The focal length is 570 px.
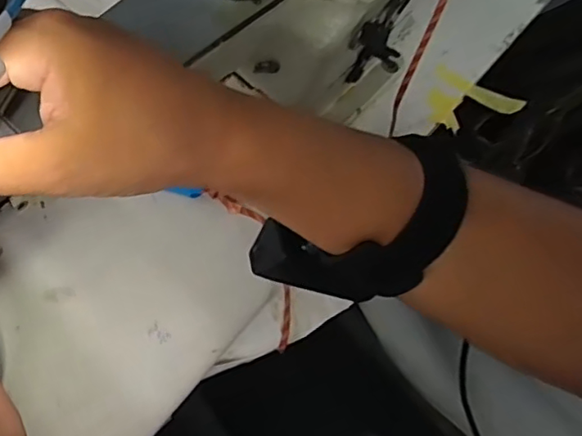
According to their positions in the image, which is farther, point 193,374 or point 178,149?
point 193,374

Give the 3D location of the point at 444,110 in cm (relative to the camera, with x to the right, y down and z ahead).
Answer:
(13.0, -9.7, 53.3)

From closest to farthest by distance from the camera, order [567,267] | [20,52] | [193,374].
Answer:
[20,52], [567,267], [193,374]

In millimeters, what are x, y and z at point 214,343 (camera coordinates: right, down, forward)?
(-52, 80, 369)

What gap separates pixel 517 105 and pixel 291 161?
1.183 feet

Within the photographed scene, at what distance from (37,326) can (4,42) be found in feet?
0.689

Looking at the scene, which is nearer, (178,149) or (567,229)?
(178,149)

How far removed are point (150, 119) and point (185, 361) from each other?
19.8 cm

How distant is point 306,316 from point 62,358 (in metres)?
0.176

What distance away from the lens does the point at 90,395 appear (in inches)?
13.27

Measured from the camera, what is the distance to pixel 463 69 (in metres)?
0.556

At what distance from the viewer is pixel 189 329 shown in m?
0.368

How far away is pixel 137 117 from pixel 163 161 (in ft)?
0.067

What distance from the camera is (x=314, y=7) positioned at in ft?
1.099

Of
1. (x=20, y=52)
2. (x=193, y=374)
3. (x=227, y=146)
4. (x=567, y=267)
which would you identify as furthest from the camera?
(x=193, y=374)

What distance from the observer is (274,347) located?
40.2 centimetres

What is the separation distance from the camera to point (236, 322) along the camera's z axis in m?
0.379

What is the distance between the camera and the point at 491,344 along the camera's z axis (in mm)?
299

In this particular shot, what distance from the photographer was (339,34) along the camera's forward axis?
35.3cm

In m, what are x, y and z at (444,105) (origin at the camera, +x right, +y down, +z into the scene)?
(0.129, -0.102, 0.533)

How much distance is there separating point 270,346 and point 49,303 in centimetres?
15.3

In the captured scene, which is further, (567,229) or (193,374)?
(193,374)

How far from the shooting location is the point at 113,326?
35.6 centimetres
